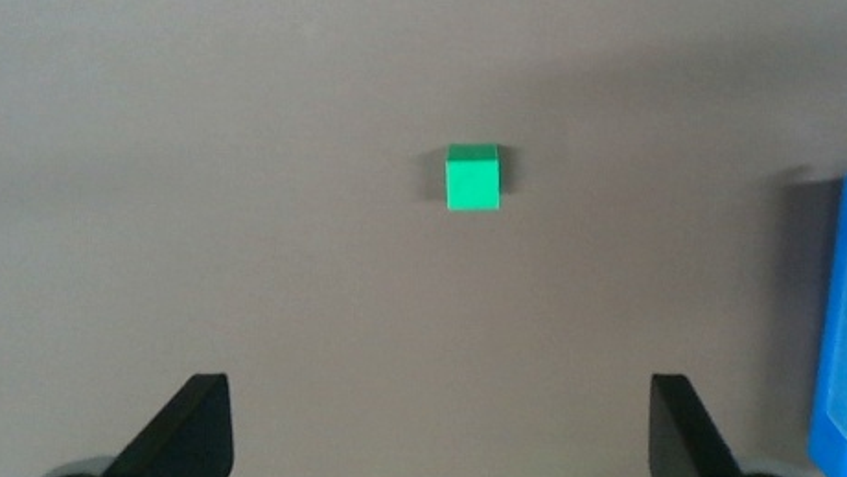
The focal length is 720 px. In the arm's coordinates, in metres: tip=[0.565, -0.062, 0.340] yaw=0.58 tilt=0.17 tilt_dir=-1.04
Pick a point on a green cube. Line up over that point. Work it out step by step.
Green cube: pixel (474, 162)
Spot straight below the gripper: (474, 115)
Error right in the picture ≈ -0.001 m
Error up in the picture ≈ -0.028 m
Picture right, in the arm's axes = (cos(yaw), sin(yaw)) = (cos(0.58), sin(0.58)) = (0.836, 0.548)
Picture up, in the arm's axes = (-sin(yaw), cos(yaw)) = (-0.548, 0.836)
Move = error right × picture right + error up × picture up = -0.001 × (0.836, 0.548) + (-0.028) × (-0.548, 0.836) = (0.015, -0.024) m
New position = tip + move = (0.565, -0.062) + (0.015, -0.024) = (0.580, -0.086) m
Distance to move = √(0.015² + (-0.024)²) = 0.028 m
Already lined up (within 0.02 m)? 0.028 ≥ 0.02, so no
